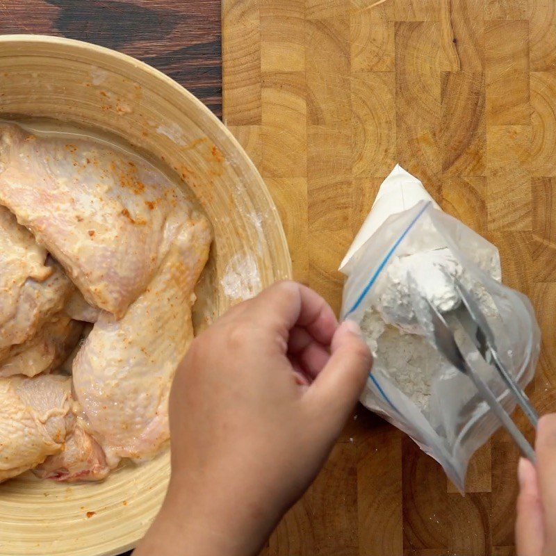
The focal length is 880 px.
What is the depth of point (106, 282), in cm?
54.0
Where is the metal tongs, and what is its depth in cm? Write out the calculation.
Position in the image: (496, 361)
Endpoints: (425, 299), (535, 460)
Size in the image = √((535 - 425)² + (460 - 299)²) = 195 px
Actual size ≈ 11.5 cm
Depth = focal length × actual size / size in the image = 880 × 11.5 / 195 = 51.9 cm
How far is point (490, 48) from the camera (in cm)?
57.8
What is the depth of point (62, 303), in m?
0.564
